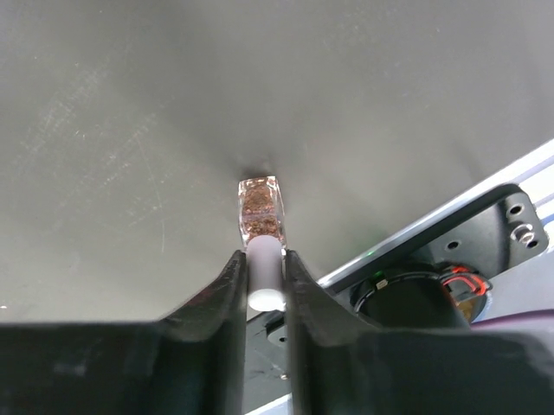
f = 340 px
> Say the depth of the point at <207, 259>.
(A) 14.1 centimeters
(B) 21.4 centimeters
(B)
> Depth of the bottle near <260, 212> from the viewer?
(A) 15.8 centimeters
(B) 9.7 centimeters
(A)
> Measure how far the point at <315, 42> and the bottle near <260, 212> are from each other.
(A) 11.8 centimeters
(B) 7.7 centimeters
(B)
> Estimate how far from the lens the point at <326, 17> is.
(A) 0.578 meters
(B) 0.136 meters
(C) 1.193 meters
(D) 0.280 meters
(B)
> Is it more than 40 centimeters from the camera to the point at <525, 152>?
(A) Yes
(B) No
(B)
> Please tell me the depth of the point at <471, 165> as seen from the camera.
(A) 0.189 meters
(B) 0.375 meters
(A)
